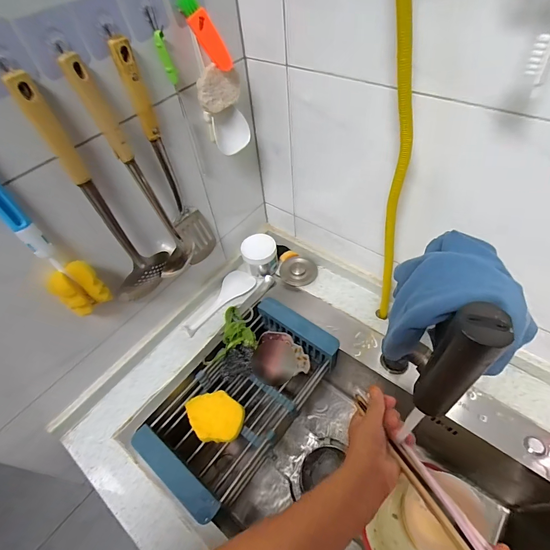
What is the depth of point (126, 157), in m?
0.43
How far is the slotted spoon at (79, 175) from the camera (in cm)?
44.4
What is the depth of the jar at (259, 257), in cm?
75.1
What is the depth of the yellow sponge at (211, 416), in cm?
63.8
